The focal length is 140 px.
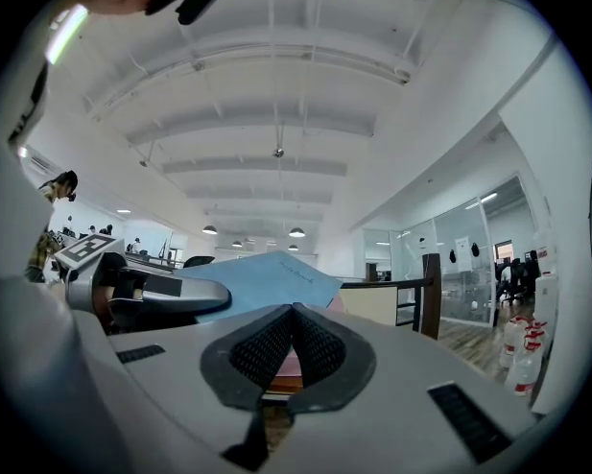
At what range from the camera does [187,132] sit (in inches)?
82.07

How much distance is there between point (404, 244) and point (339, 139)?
340.4cm

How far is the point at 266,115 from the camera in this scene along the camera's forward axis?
83.61 inches

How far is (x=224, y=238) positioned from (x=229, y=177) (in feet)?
11.11

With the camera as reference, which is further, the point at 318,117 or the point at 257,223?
the point at 257,223

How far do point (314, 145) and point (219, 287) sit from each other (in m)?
3.38

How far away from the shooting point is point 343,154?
9.717 feet

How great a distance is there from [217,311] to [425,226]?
4447 mm

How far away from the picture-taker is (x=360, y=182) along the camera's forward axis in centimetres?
288.1

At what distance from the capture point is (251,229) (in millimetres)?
6498

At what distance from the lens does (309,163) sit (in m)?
3.41

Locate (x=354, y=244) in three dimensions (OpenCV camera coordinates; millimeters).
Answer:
(1506, 192, 3593)

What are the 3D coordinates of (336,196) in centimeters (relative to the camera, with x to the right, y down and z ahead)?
(129.4, -130.1, 445.2)

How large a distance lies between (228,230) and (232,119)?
16.799 ft

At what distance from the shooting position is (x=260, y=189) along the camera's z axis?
4.58m

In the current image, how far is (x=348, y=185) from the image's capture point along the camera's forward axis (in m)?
3.50

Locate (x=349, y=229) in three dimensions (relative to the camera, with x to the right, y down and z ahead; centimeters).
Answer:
(136.8, -17.8, 356.7)

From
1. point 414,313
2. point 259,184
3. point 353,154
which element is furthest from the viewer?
point 259,184

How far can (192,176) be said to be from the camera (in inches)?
145.54

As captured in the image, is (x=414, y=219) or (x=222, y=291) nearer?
(x=222, y=291)

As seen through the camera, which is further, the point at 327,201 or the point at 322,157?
the point at 327,201

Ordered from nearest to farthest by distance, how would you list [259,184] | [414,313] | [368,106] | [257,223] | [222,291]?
[222,291], [414,313], [368,106], [259,184], [257,223]
